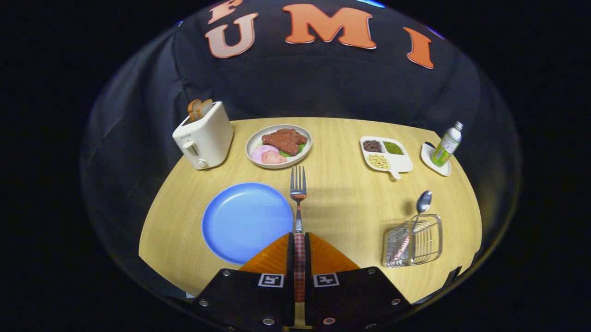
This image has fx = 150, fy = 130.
Estimate the distance that separates pixel (391, 169) and the white toaster at (203, 136). Answer in cm.
50.4 centimeters
The blue plate or pixel (208, 109), which one's closer?
the blue plate
Check whether the camera can see a spoon.
yes
So how far away from us is the divided snack tray in this picture? Answer in cm.
39.1 centimeters
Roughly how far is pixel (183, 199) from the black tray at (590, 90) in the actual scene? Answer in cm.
I can't answer that: there isn't a black tray in the photo.
